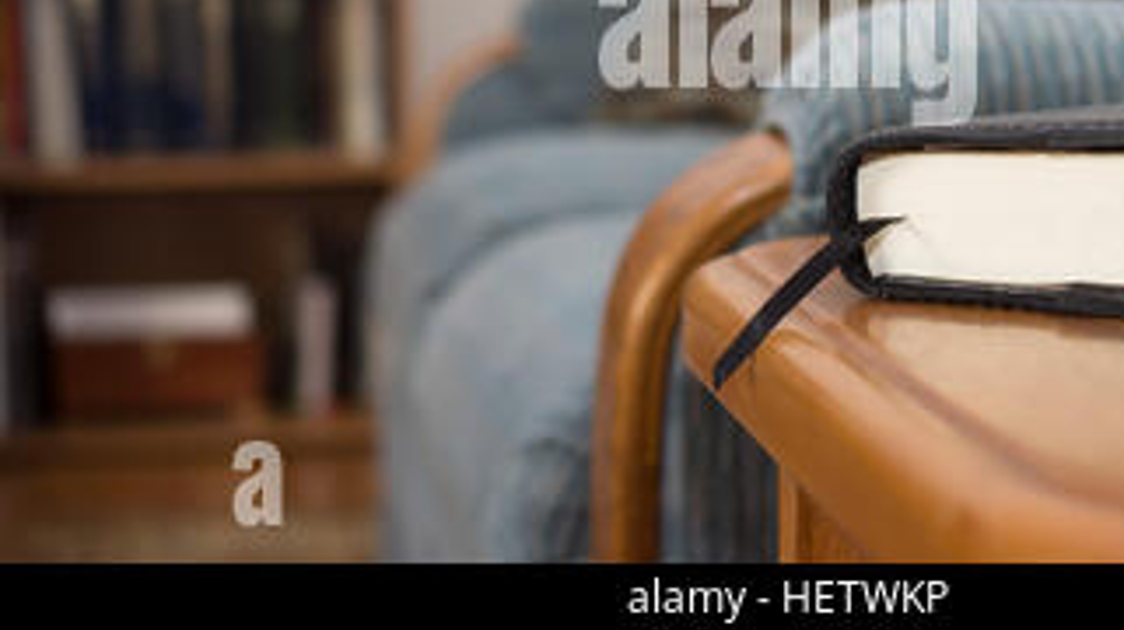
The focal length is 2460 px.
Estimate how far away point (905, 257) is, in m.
1.139
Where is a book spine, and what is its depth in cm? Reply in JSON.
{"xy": [50, 64], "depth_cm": 284.1}
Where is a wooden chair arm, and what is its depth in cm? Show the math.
Pixel: (653, 327)
Edge pixels: (593, 558), (733, 141)
Span in pixels = √((733 − 593)² + (558 − 141)²) = 440 px
Actual span ≈ 22.9 cm
Distance = focal length × actual span / span in pixels = 2460 × 22.9 / 440 = 128.0 cm
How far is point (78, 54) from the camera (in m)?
2.862
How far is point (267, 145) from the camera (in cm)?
294.4
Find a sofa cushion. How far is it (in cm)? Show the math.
Pixel: (505, 211)
Edge pixels: (369, 288), (719, 131)
Span in pixels = √((719 − 369)² + (288 − 131)²) = 384 px
Actual span ≈ 31.6 cm
Distance = focal length × actual span / span in pixels = 2460 × 31.6 / 384 = 202.4 cm
